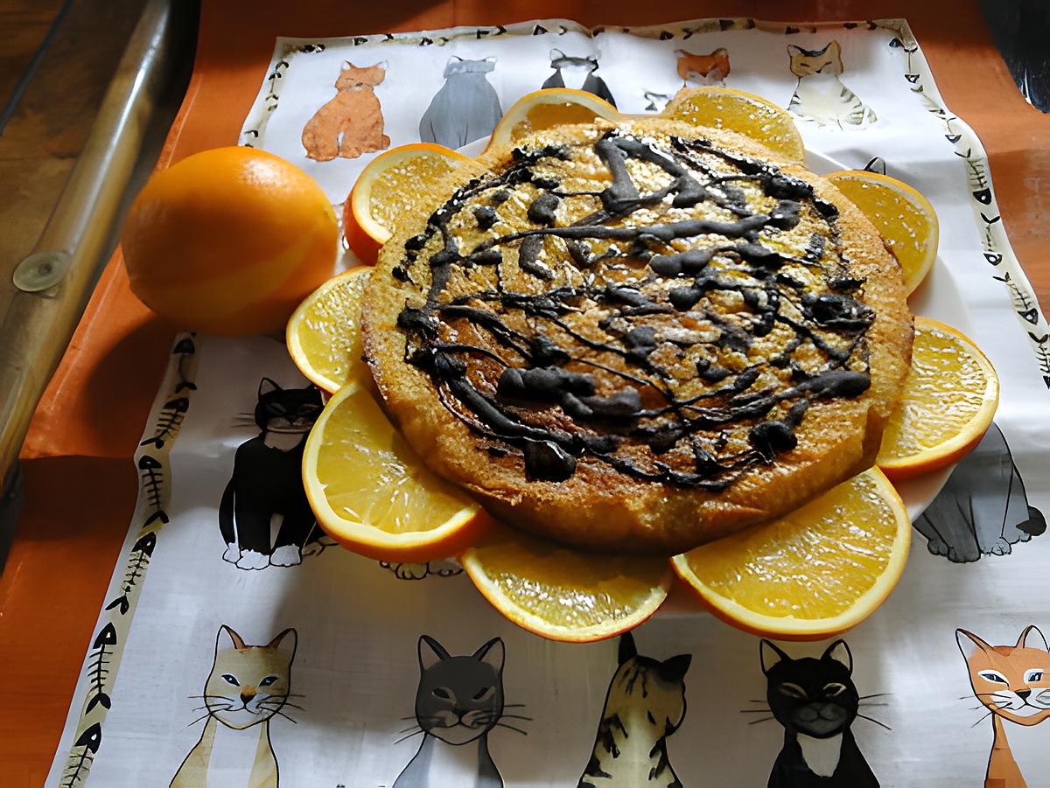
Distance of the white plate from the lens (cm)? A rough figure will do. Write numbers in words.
forty-four centimetres
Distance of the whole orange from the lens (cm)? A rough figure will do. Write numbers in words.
forty-four centimetres
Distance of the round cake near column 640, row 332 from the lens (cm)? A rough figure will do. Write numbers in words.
forty-one centimetres
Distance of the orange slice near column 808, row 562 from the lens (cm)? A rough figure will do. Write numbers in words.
thirty-seven centimetres
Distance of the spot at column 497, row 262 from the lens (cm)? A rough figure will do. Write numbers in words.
forty-three centimetres
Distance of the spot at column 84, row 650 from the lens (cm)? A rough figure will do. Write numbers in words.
forty-one centimetres
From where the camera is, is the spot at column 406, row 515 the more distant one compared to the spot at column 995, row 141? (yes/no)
no
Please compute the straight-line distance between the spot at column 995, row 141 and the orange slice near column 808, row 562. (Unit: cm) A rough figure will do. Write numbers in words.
twenty-seven centimetres
